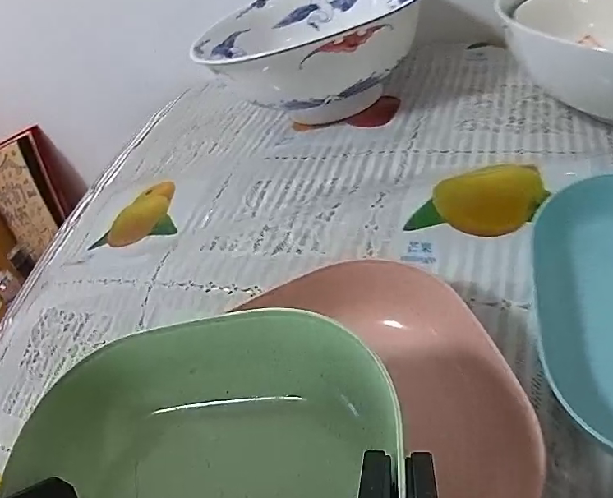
From the look of it, the surface at 52,33 is 21.7 inches from the camera.
The surface at 440,339 lies at a distance from the surface at 449,129 of about 6.9 inches.
Given the surface at 440,339 and the surface at 373,201, the farther one from the lens is the surface at 373,201.
Measured from the camera, the surface at 13,198 is 28.2 inches away.
Straight-line distance, the surface at 13,198 to the surface at 532,72: 29.5 inches.
The depth of the surface at 532,72 is 10.7 inches.
